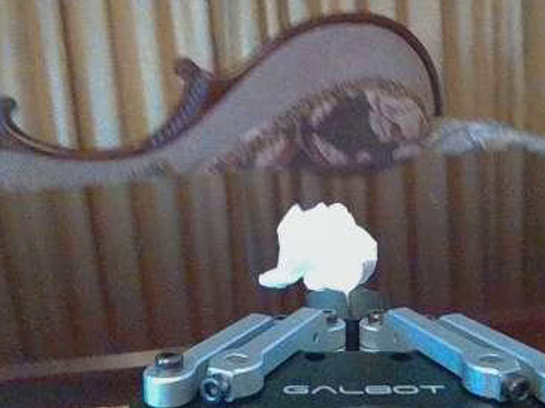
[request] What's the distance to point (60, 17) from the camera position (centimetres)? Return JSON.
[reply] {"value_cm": 225}
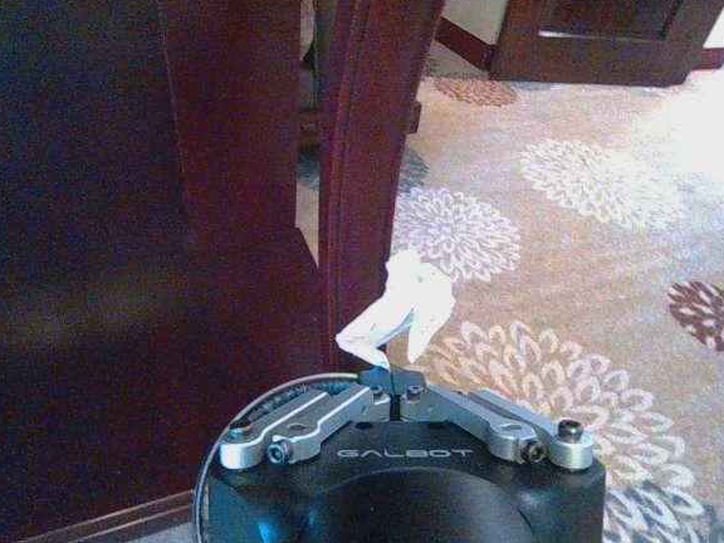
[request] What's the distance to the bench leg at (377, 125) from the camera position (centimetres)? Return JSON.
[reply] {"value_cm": 39}
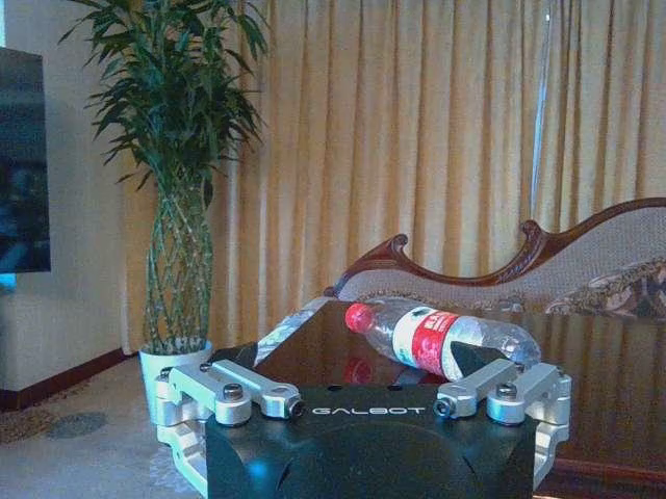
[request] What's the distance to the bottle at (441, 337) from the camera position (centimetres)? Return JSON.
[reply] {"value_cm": 37}
